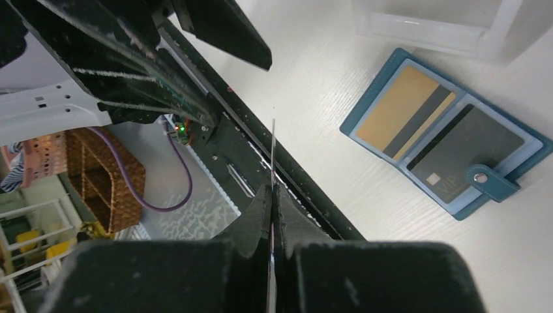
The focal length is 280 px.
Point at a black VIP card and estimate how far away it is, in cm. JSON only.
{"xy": [475, 140], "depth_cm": 25.4}
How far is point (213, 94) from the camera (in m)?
0.474
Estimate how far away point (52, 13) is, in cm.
12.7
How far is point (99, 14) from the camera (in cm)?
11.7
